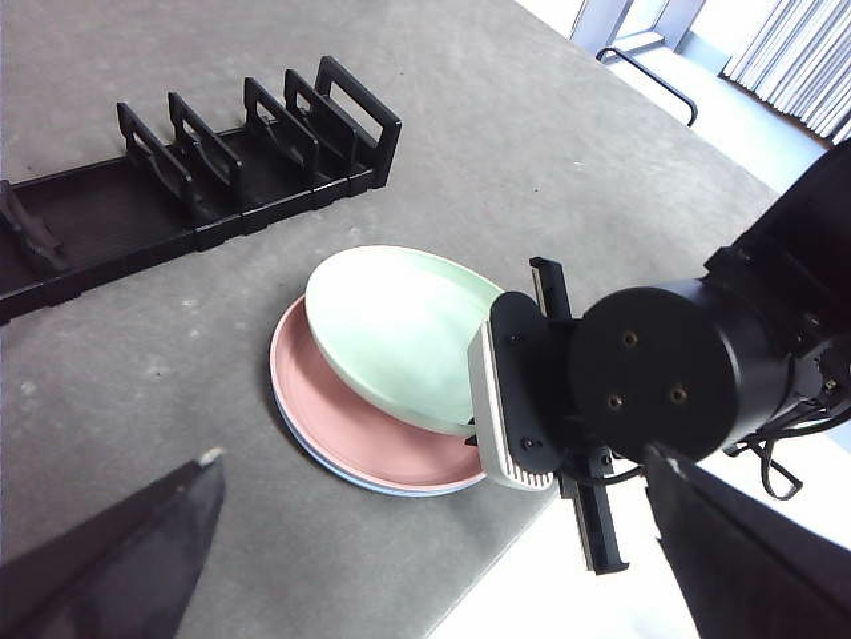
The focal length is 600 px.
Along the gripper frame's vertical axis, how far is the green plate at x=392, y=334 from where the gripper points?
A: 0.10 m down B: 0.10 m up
A
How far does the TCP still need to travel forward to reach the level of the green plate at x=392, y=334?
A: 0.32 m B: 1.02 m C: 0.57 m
A
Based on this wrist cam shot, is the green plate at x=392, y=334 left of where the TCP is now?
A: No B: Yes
B
